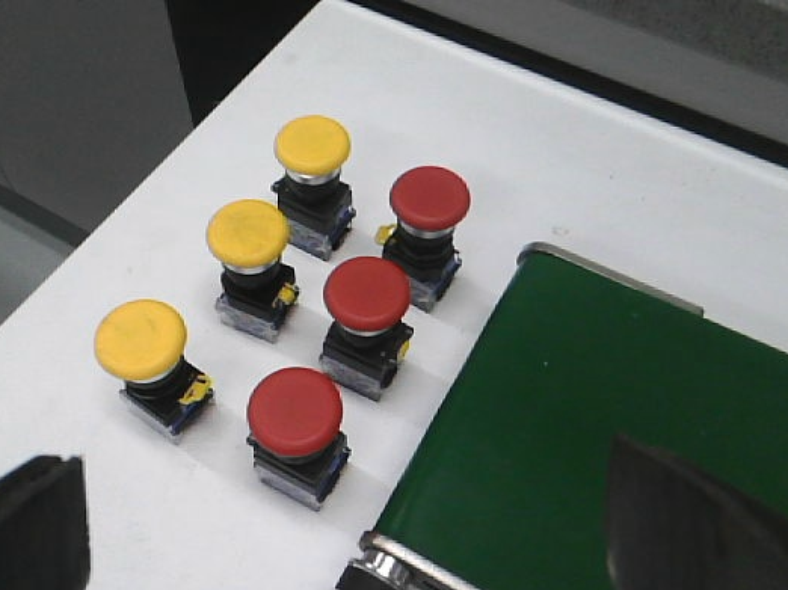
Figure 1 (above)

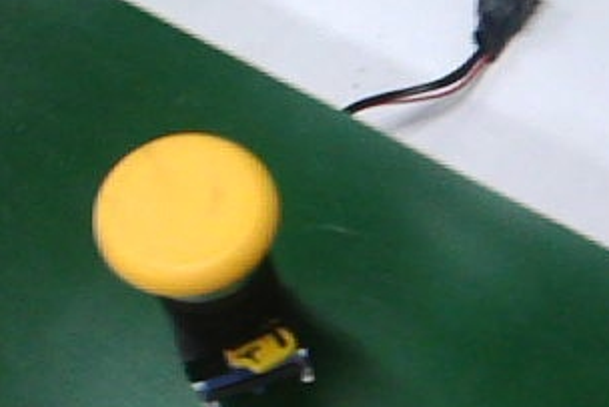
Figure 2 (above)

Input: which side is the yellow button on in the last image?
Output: left
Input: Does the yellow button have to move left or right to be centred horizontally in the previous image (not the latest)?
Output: right
